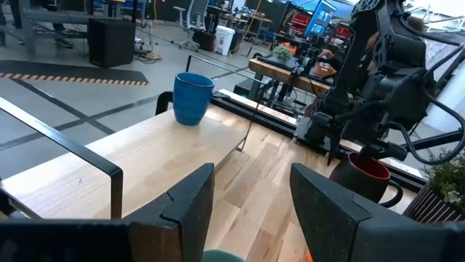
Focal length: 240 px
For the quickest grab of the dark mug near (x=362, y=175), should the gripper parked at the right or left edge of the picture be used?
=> right
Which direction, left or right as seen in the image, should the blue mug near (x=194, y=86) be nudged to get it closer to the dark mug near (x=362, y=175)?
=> right
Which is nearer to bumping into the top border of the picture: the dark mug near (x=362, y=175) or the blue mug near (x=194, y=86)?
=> the blue mug
